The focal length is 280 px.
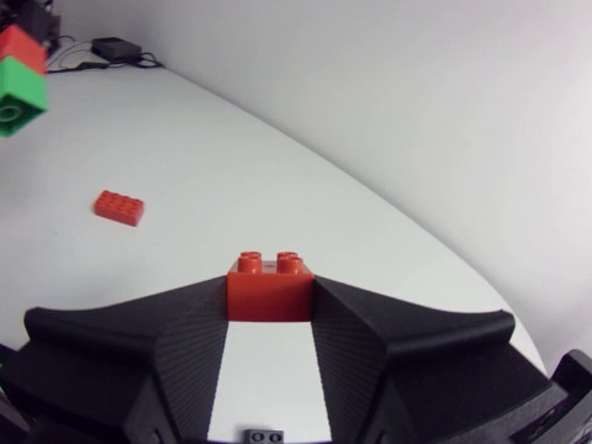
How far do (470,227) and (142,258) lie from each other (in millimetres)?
636

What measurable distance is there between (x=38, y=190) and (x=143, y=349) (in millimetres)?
421

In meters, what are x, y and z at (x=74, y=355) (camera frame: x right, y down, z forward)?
(-0.039, 0.025, 0.035)

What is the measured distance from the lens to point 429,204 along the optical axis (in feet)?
1.923

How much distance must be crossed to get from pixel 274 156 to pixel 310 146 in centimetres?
13.4

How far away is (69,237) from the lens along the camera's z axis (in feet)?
0.845

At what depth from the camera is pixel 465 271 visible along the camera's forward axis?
0.539m

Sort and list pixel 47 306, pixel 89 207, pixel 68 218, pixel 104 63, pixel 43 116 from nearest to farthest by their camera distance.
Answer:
pixel 47 306 → pixel 68 218 → pixel 89 207 → pixel 43 116 → pixel 104 63

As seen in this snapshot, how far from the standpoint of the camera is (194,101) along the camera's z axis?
64.0 cm

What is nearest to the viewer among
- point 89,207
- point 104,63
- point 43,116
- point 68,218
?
point 68,218

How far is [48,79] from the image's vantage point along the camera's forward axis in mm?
488

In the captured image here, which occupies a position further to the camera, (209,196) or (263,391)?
(209,196)

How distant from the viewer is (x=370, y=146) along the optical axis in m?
0.596

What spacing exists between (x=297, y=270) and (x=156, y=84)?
787 mm

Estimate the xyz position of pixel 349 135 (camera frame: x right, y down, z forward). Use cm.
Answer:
(12.4, -19.5, 60.8)

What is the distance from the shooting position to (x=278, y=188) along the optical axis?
492 mm

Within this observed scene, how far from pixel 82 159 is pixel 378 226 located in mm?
545

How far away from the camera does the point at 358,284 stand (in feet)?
1.295

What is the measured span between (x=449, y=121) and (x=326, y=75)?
0.287 metres

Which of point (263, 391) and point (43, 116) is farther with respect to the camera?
point (43, 116)

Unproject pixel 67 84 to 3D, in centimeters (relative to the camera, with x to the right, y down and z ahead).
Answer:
(-61.0, -36.7, 49.8)

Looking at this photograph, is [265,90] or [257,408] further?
[265,90]

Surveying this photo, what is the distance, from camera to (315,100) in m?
0.608
